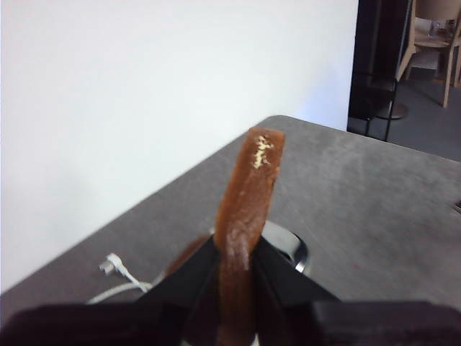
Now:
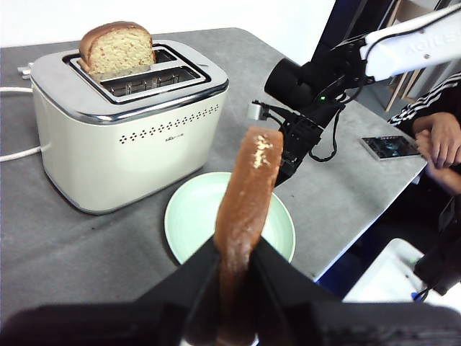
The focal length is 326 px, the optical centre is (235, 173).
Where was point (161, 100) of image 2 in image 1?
hidden
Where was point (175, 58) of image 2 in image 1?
hidden
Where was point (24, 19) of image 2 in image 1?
[92, 211]
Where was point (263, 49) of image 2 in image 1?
[305, 129]
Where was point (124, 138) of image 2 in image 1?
out of view
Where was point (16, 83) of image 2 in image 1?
[104, 281]
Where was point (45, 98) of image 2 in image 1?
out of view
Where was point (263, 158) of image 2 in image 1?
moved
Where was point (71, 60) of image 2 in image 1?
hidden
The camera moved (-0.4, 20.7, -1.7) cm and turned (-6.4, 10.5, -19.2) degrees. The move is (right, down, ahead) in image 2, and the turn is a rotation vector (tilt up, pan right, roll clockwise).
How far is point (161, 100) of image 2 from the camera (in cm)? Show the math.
Same point in image 1: hidden, so can't triangulate
Depth ~ 40.2 cm
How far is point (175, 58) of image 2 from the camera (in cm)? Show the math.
Same point in image 1: hidden, so can't triangulate
Depth ~ 49.5 cm
